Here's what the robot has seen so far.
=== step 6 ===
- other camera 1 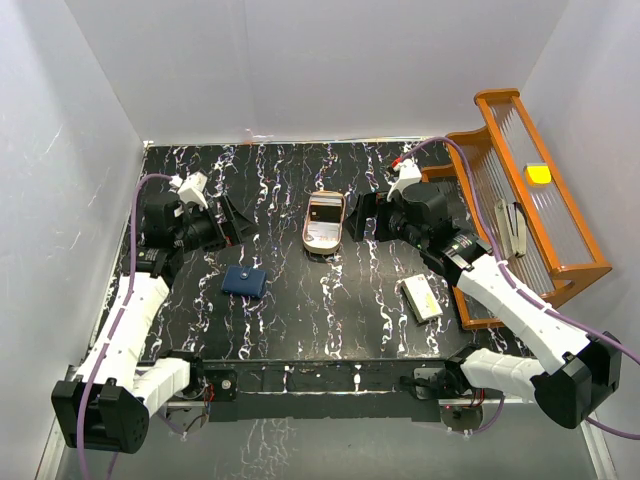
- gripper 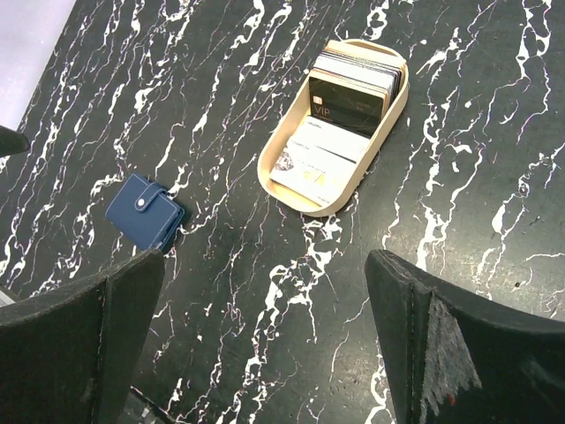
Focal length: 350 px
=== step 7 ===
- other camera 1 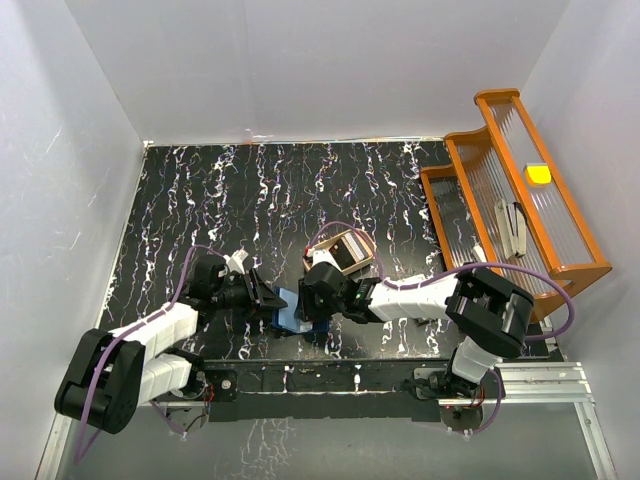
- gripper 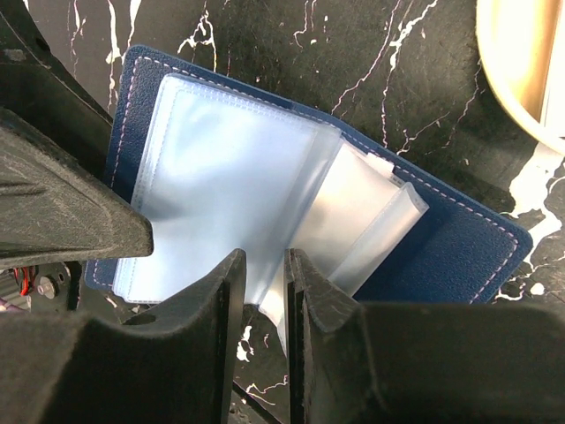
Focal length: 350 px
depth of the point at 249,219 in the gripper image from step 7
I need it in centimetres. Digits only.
13.9
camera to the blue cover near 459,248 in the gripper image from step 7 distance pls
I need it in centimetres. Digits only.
12.5
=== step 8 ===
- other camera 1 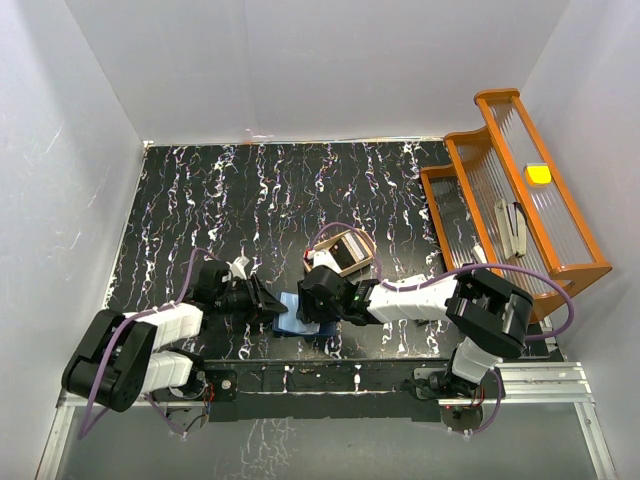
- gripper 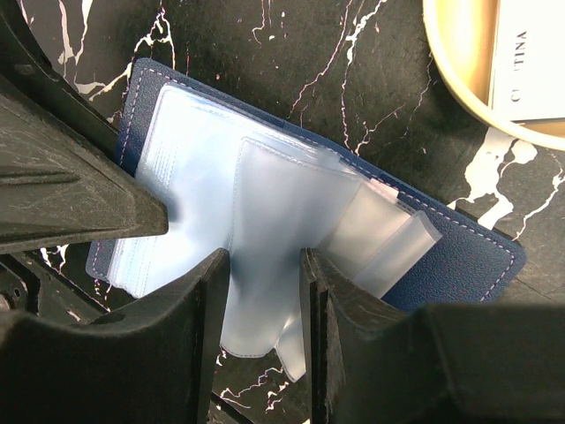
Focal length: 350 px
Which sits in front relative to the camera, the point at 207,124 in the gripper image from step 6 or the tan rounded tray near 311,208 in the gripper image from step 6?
tan rounded tray near 311,208 in the gripper image from step 6
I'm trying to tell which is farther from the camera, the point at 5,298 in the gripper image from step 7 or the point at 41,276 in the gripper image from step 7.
point at 5,298 in the gripper image from step 7
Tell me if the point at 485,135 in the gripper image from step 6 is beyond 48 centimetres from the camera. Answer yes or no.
no
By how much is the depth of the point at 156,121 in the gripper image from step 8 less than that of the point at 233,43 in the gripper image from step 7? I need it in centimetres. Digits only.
2.3
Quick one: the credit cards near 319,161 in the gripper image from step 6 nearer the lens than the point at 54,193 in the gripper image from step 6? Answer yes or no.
yes
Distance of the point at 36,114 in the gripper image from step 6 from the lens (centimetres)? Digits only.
60.8
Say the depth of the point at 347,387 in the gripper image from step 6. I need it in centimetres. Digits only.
34.1
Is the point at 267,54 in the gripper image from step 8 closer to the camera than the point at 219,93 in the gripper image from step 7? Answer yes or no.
no
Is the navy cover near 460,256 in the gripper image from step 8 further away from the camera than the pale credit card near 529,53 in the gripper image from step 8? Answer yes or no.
yes
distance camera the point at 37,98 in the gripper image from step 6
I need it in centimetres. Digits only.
61.6
